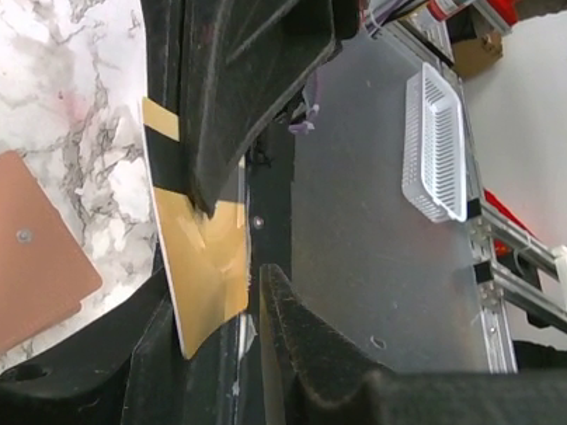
How much further from the lens than the spot at [242, 347] is the spot at [473, 118], in metres?
=> 2.35 meters
How much further from the lens than the spot at [128, 91] is the spot at [482, 6], in metres?
=> 0.93 meters
How much further from the lens than the spot at [246, 3] is the spot at [475, 96], in metres?
=> 2.71 meters
How far off is the spot at [524, 82] from whoever took this picture, in metres?
=> 2.67 meters
Give me the direct distance from the spot at [482, 6] to the spot at [128, 91]. (in metres)
=> 1.20 meters
